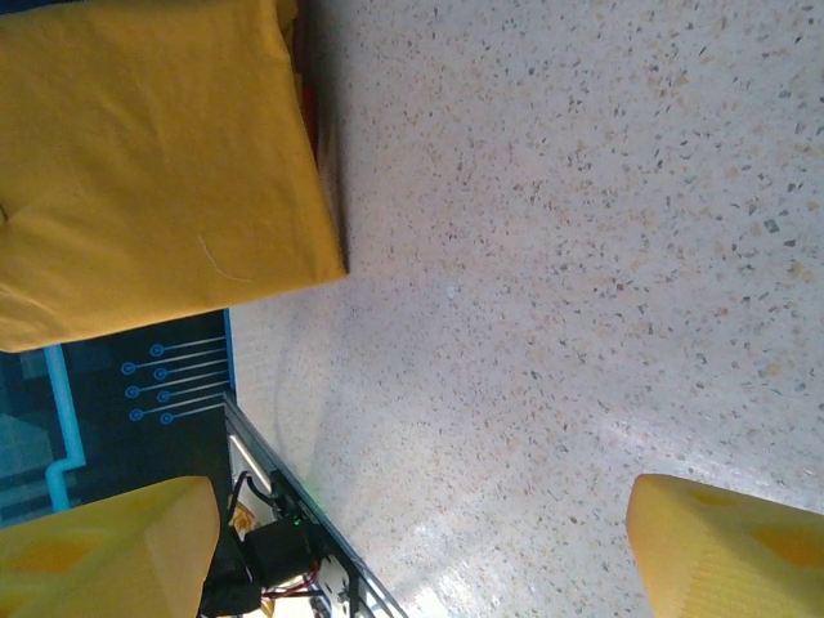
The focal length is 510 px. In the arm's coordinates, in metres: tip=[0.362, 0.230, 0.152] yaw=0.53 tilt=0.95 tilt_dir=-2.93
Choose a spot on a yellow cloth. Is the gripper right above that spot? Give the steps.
Yellow cloth: pixel (161, 196)
Spot straight below the gripper: (737, 363)
Offset right in the picture ≈ -0.291 m
Offset up in the picture ≈ 0.065 m
Picture right, in the arm's axes = (cos(yaw), sin(yaw)) = (cos(0.53), sin(0.53)) = (0.863, 0.506)
Picture up, in the arm's axes = (-sin(yaw), cos(yaw)) = (-0.506, 0.863)
Move = offset right · picture right + offset up · picture up = -0.291 · (0.863, 0.506) + 0.065 · (-0.506, 0.863) = (-0.284, -0.091) m
Goal = tip + move = (0.362, 0.230) + (-0.284, -0.091) = (0.078, 0.139) m
Distance to move = √((-0.284)² + (-0.091)²) = 0.298 m
Lined up (within 0.02 m)? 0.298 ≥ 0.02, so no
